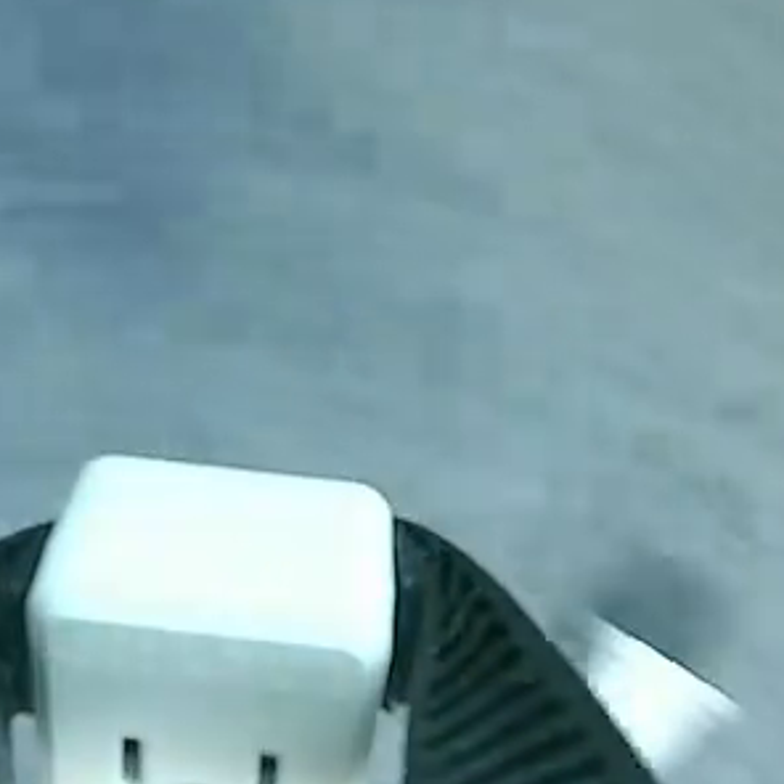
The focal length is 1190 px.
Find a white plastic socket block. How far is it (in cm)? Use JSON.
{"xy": [210, 637], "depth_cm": 10.9}
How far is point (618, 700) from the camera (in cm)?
21.5
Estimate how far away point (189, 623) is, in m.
0.109
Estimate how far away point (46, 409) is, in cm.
21.0
